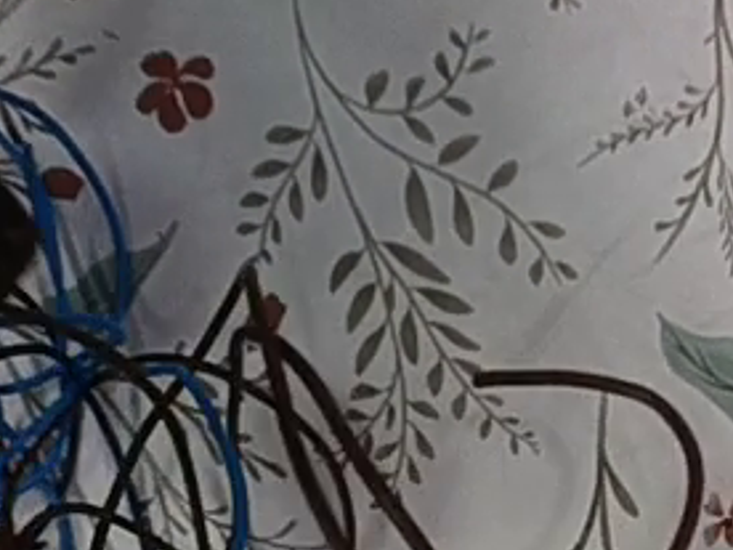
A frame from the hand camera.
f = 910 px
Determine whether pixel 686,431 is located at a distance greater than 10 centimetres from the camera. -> Yes.
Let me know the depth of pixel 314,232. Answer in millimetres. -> Approximately 166 millimetres.
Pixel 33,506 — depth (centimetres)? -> Approximately 16.5 centimetres.
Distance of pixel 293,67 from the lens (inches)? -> Approximately 6.7 inches.
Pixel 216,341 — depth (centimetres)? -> Approximately 16.5 centimetres.
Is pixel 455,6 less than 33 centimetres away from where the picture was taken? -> Yes.
